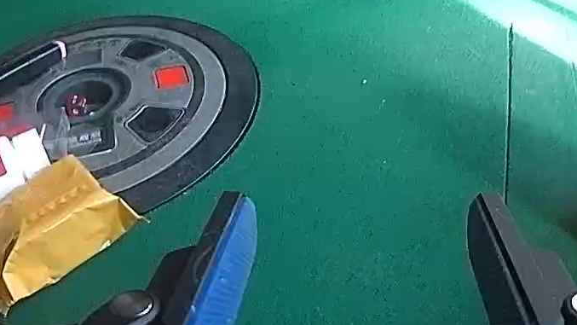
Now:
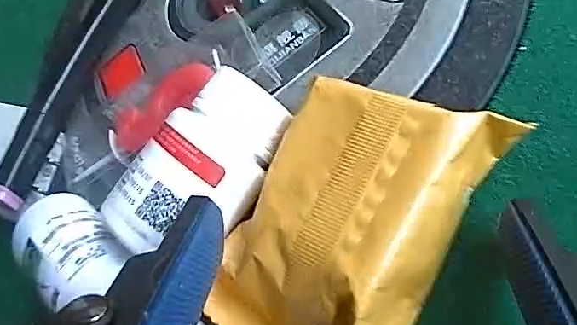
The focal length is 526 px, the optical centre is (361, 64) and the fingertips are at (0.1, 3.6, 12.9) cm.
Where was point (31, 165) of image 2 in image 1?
out of view
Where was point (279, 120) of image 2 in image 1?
[43, 165]
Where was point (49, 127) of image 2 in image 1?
out of view
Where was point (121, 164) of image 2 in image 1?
out of view
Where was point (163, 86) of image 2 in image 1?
[11, 128]
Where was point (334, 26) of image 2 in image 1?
[108, 143]
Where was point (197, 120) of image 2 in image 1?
[9, 146]
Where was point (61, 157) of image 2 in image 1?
out of view
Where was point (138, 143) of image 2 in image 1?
out of view
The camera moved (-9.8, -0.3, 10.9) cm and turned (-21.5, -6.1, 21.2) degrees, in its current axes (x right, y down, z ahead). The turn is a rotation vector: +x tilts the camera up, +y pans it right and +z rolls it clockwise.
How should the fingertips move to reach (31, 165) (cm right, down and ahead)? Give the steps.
In image 1: out of view, so can't triangulate
Estimated depth ≈ 16.2 cm
Right of the camera ≈ -12.0 cm
Down from the camera ≈ 3.6 cm
From the fingertips = (right, down, depth) - fingertips = (-12.0, 3.6, 16.2) - (0.1, 3.6, 12.9) = (-12.1, 0.0, 3.3) cm
Between the fingers? no
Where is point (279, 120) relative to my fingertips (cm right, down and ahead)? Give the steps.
In image 1: (43, 165)
Lens distortion: too large to triangulate
Estimated depth ≈ 13.9 cm
Right of the camera = (x - centre x) * depth / focal length = (279 - 361) * 13.9 / 526 = -2.2 cm
Down from the camera = (y - centre y) * depth / focal length = (120 - 64) * 13.9 / 526 = 1.5 cm
From the fingertips = (right, down, depth) - fingertips = (-2.2, 1.5, 13.9) - (0.1, 3.6, 12.9) = (-2.3, -2.1, 1.0) cm
Between the fingers? no
